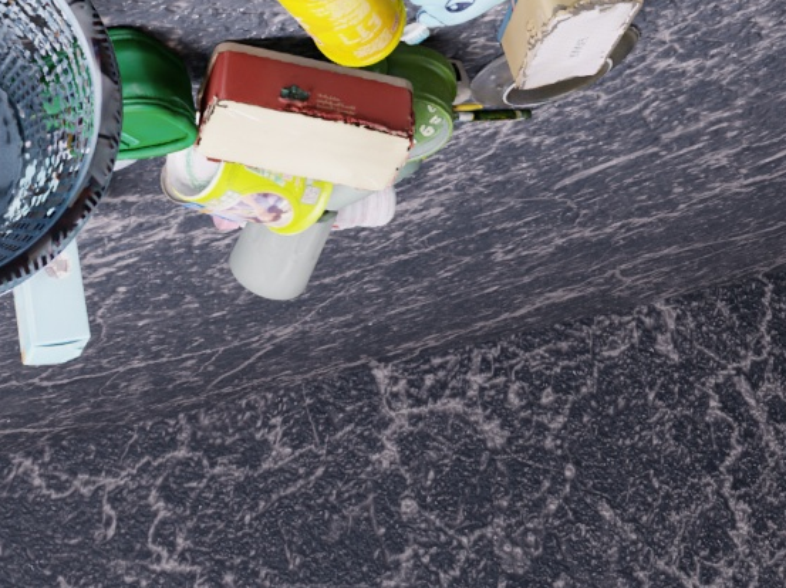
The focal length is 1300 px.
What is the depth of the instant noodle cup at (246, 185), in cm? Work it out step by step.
Opposite edges: (163, 167), (327, 211)
Actual span ≈ 15.2 cm
Apparent span = √((327 − 163)² + (211 − 167)²) = 170 px
Distance = focal length × actual span / apparent span = 1300 × 15.2 / 170 = 116.2 cm
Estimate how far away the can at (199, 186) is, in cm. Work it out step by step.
Opposite edges: (164, 164), (217, 187)
Actual span ≈ 5.7 cm
Apparent span = √((217 − 164)² + (187 − 164)²) = 58 px
Distance = focal length × actual span / apparent span = 1300 × 5.7 / 58 = 127.8 cm
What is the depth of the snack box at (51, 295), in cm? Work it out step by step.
Opposite edges: (57, 254), (72, 360)
Actual span ≈ 9.2 cm
Apparent span = √((72 − 57)² + (360 − 254)²) = 107 px
Distance = focal length × actual span / apparent span = 1300 × 9.2 / 107 = 111.8 cm
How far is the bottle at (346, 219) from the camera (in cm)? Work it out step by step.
Opposite edges: (216, 229), (395, 200)
Actual span ≈ 19.7 cm
Apparent span = √((395 − 216)² + (229 − 200)²) = 181 px
Distance = focal length × actual span / apparent span = 1300 × 19.7 / 181 = 141.5 cm
